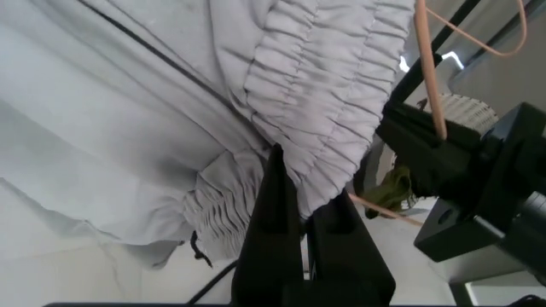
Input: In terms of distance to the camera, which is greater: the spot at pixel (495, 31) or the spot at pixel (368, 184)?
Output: spot at pixel (495, 31)
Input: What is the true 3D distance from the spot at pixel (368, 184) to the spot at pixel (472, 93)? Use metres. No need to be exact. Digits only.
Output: 1.02
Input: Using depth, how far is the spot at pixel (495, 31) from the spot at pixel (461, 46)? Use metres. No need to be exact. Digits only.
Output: 0.17
